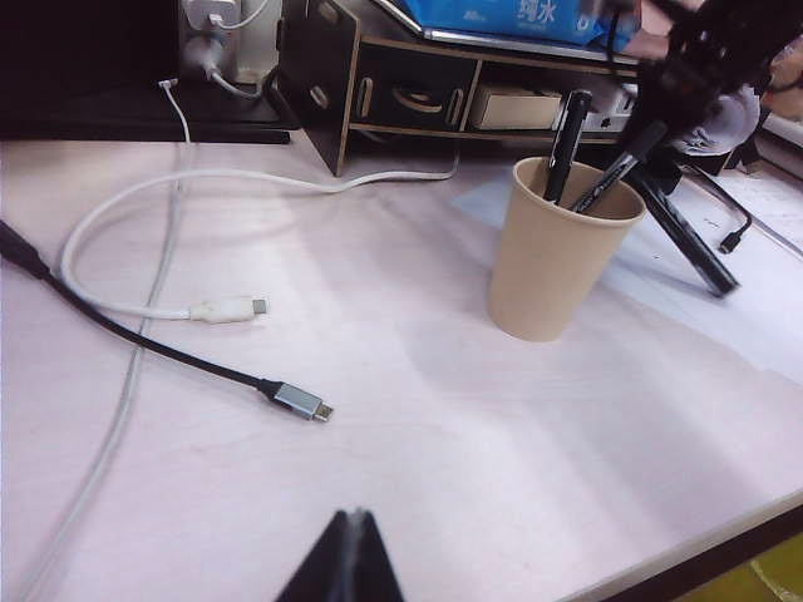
<question>The marker located at (579, 103): how far in front of the fingers, along the direction the hand points? (in mm) Just the number.</question>
<answer>262</answer>
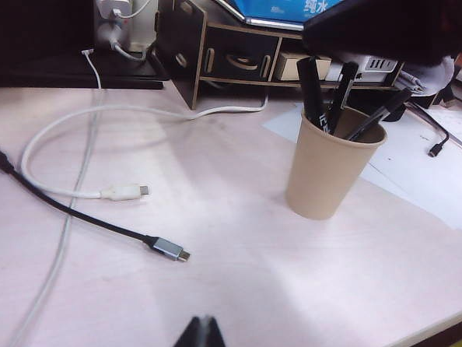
<question>The cup located at (329, 162): how far in front of the fingers, along the direction the hand points? (in mm) Just the number.</question>
<answer>217</answer>
